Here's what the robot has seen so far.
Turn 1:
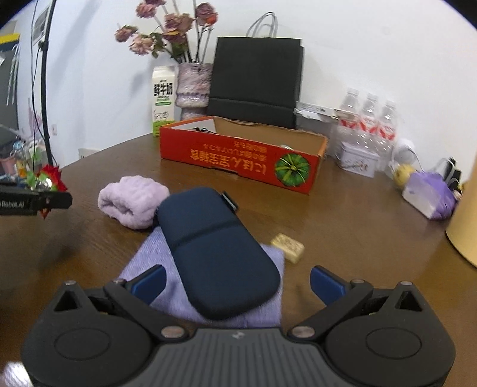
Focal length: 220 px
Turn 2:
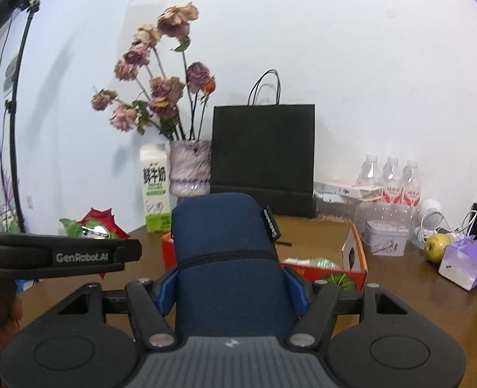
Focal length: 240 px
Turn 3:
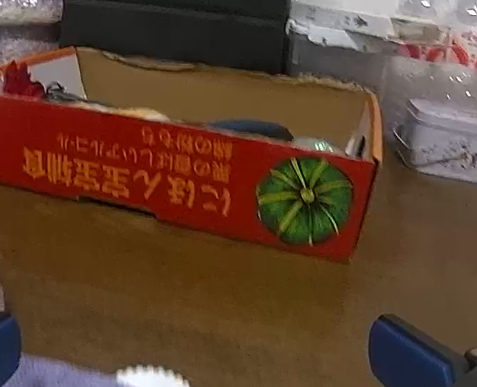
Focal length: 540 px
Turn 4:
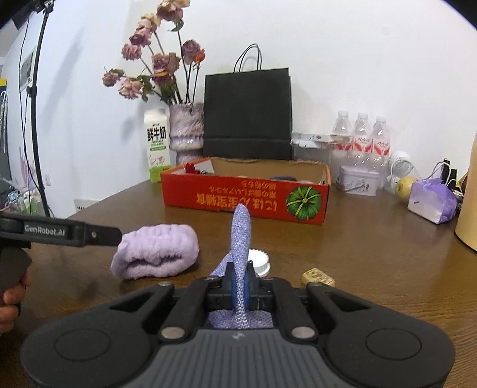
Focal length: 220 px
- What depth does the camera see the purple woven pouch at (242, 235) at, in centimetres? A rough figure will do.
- 14 cm
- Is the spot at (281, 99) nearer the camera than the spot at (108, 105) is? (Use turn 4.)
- Yes
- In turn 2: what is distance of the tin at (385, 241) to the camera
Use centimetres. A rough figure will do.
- 46 cm
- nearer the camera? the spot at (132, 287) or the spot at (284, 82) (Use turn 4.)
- The spot at (132, 287)
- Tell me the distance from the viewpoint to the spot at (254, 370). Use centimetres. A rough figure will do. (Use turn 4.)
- 4 cm
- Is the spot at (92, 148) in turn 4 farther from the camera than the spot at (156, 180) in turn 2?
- Yes
